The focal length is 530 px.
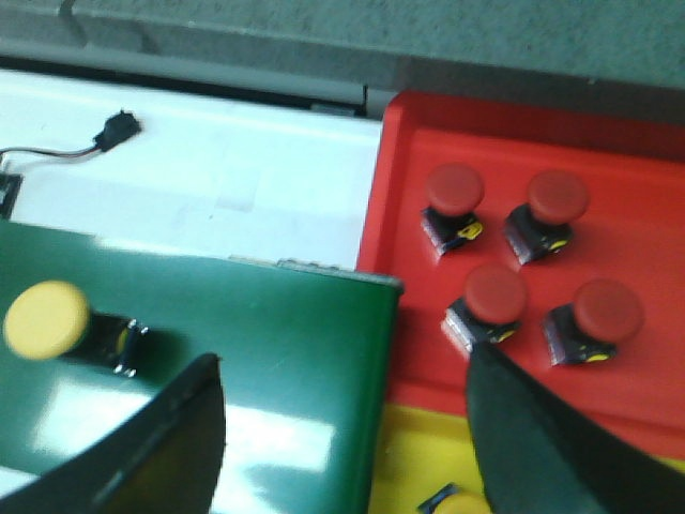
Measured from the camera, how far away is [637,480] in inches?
2.56

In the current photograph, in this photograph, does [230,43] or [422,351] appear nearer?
[422,351]

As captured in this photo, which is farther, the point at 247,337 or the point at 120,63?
the point at 120,63

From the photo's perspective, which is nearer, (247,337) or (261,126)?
(247,337)

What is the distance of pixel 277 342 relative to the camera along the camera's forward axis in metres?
0.311

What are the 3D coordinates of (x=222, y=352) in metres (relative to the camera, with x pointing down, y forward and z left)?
(0.063, 0.310, 0.069)

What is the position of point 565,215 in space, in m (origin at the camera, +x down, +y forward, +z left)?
(-0.018, 0.326, -0.139)

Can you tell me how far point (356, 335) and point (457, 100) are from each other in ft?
0.693

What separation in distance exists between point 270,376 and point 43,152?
11.82 inches

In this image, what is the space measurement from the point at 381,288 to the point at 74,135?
318mm

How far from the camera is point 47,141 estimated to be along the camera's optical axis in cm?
46.2

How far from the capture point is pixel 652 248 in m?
0.391

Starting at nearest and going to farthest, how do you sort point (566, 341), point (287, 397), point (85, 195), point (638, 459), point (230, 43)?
point (638, 459) → point (287, 397) → point (566, 341) → point (230, 43) → point (85, 195)

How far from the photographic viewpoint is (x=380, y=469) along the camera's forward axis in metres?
0.341

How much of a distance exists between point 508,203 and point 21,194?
396mm

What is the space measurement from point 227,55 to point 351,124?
0.116 m

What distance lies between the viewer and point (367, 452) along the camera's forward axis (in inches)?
11.30

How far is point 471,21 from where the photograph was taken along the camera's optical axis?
1.218 ft

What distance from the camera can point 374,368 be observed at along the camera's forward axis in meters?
0.302

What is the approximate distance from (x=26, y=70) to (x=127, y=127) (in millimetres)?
135

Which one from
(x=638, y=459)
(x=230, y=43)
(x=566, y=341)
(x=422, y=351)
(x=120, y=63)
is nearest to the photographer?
(x=638, y=459)

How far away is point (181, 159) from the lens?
1.477 feet

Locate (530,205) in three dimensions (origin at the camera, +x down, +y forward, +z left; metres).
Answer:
(-0.025, 0.336, -0.121)
